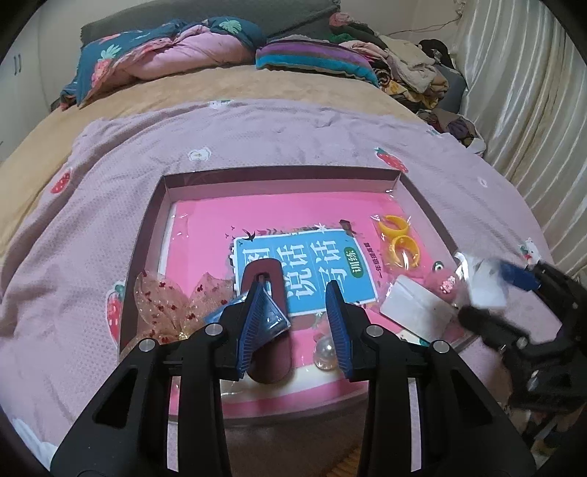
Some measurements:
Out of the point at column 418, row 295 and the point at column 404, row 192, which is closer in?
Options: the point at column 418, row 295 | the point at column 404, row 192
the point at column 418, row 295
Need depth of the point at column 354, row 293 from the camera.
Options: 15.1 inches | 7.6 inches | 30.1 inches | 59.9 inches
7.6 inches
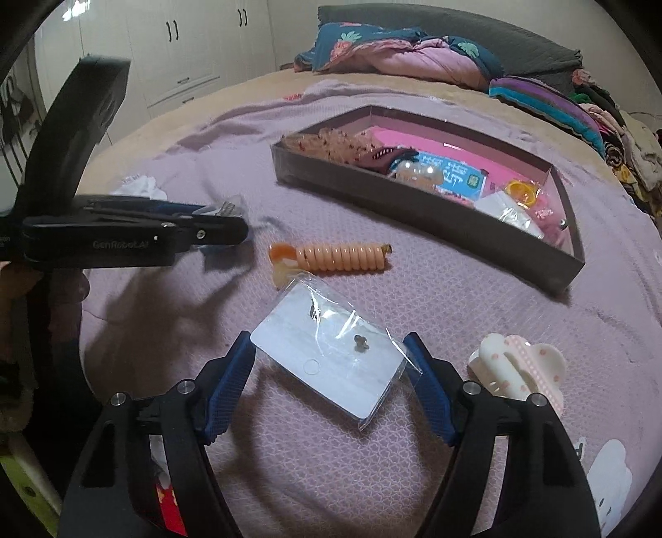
Out of the point at column 271, row 427 and the point at column 486, row 184, which is closer in?
Options: the point at column 486, row 184 | the point at column 271, row 427
the point at column 271, row 427
Need depth of the point at column 193, row 92 from the camera.
Options: 19.7 inches | 63.5 inches | 35.4 inches | 114.0 inches
63.5 inches
